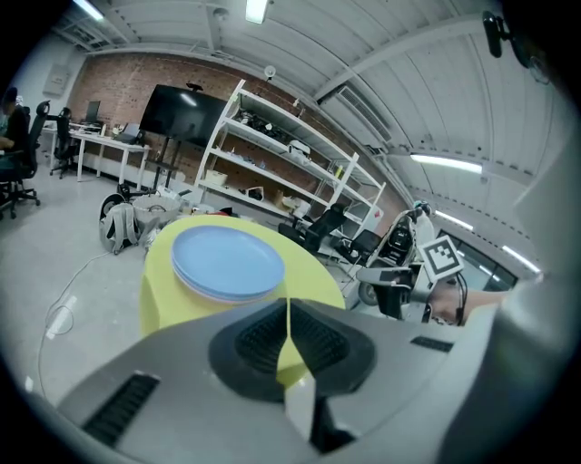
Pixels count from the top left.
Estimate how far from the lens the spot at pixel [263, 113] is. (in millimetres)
1666
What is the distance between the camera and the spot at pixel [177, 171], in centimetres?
183.0
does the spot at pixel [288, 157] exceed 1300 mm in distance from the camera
Yes
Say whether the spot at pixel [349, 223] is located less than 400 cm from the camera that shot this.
Yes
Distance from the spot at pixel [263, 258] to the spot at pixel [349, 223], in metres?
3.015
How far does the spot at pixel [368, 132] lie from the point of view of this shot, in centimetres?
194.7
